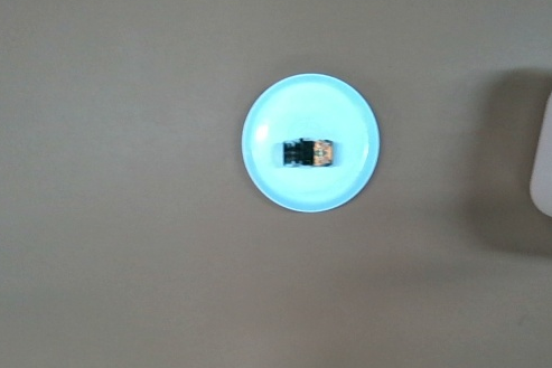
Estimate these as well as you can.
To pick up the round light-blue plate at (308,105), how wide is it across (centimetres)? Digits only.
18.7

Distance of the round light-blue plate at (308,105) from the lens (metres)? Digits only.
0.592

